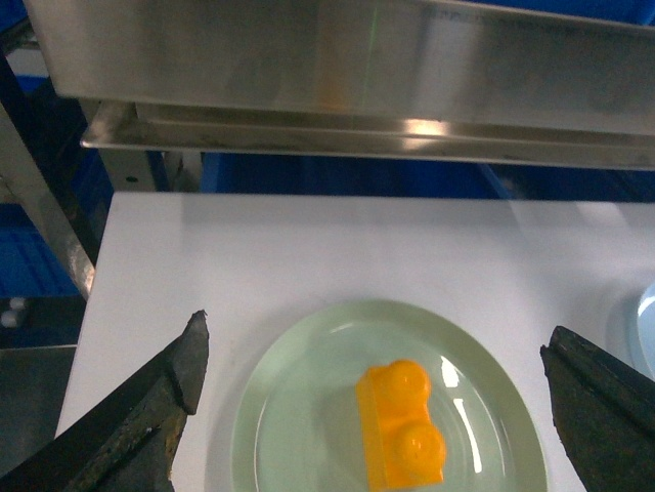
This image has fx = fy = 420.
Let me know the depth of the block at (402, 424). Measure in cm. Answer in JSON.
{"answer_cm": 20.6}
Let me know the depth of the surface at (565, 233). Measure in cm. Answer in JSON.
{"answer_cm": 38.6}
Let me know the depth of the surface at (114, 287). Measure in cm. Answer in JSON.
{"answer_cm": 28.4}
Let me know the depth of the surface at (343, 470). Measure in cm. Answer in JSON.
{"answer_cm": 23.5}
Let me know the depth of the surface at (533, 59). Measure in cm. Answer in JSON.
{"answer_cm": 24.3}
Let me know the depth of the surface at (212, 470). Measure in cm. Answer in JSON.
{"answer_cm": 22.7}
